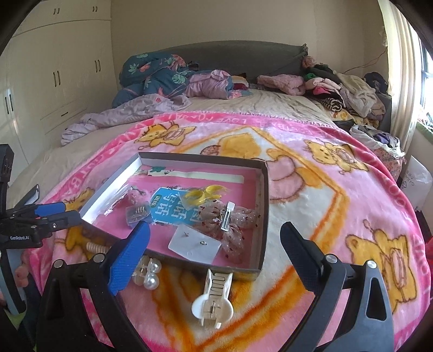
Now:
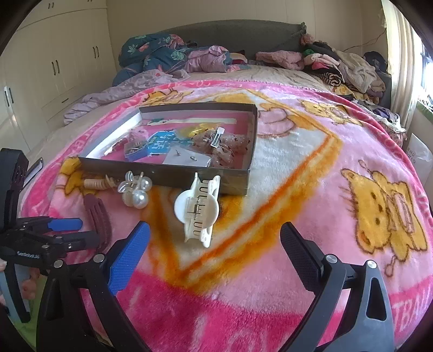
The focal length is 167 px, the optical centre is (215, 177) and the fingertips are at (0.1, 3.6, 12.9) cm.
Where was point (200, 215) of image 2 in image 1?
[215, 314]
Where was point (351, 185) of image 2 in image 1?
[354, 256]
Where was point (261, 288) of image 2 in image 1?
out of view
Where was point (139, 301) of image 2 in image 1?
out of view
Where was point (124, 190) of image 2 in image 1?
[135, 274]
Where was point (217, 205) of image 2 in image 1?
[231, 308]
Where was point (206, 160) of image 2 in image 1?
[216, 246]
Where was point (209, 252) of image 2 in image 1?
[220, 331]
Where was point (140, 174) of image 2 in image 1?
[150, 261]
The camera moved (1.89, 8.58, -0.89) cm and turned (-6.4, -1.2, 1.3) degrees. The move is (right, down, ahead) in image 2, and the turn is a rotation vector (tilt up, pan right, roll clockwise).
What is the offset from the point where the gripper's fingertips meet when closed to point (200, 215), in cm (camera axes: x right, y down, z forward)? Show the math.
In image 1: (215, 314)
Lens distortion: too large to triangulate
Depth by eye ≈ 14.3 cm
Right of the camera = (x - centre x) · depth / focal length = (200 - 215) · 14.3 / 167 = -1.3 cm
Down from the camera = (y - centre y) · depth / focal length = (215 - 177) · 14.3 / 167 = 3.3 cm
Offset = (right, down, depth) - fingertips = (-1.3, 3.3, 14.3) - (0.1, 3.6, 12.9) = (-1.4, -0.3, 1.4) cm
Between the fingers? maybe
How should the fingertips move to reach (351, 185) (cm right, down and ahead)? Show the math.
In image 1: (354, 256)
Lens distortion: too large to triangulate
Depth by eye ≈ 18.2 cm
Right of the camera ≈ 19.9 cm
Down from the camera ≈ 1.1 cm
Offset = (right, down, depth) - fingertips = (19.9, 1.1, 18.2) - (0.1, 3.6, 12.9) = (19.8, -2.5, 5.3) cm
Between the fingers? no
